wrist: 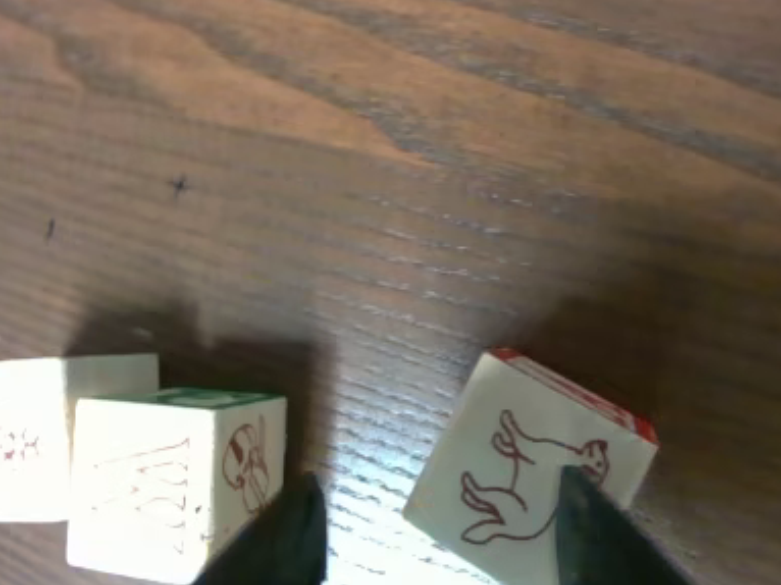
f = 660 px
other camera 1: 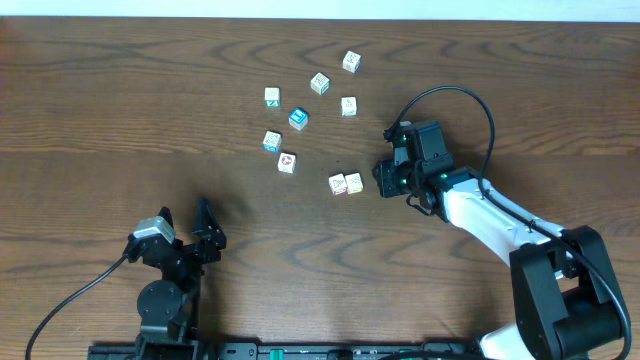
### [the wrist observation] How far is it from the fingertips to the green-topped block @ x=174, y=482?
0.049 m.

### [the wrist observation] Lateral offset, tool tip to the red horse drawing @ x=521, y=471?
Right by 0.015 m.

